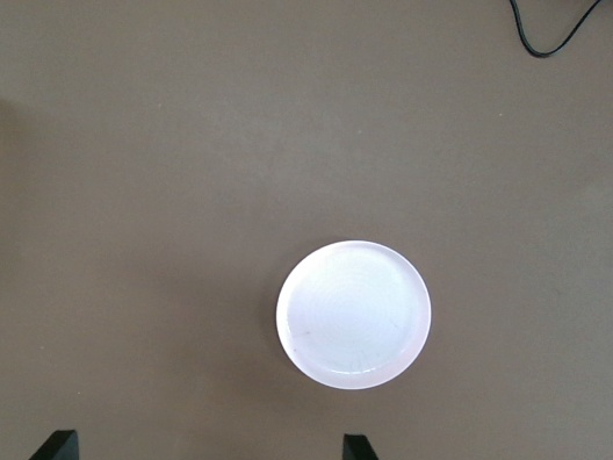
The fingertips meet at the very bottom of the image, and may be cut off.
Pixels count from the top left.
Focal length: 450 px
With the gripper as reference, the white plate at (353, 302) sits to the right.
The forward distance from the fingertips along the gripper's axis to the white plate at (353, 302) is 389 mm.
